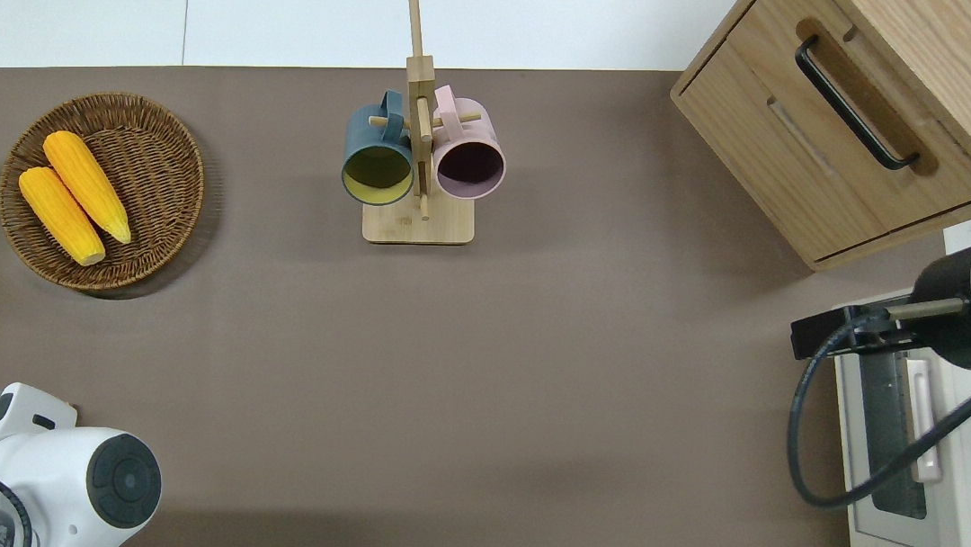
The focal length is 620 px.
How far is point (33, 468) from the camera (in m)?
0.474
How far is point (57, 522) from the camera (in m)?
0.456
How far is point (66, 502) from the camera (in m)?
0.456
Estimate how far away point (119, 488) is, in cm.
46.6
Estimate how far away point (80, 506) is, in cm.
45.2
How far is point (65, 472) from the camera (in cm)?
46.1
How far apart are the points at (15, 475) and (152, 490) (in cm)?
10.0
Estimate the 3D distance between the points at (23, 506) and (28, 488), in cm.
1.4
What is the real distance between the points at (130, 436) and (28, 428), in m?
0.134
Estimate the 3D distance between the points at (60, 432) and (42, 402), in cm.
10.1
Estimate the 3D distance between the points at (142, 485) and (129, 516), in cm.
2.6
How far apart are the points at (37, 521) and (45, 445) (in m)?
0.056
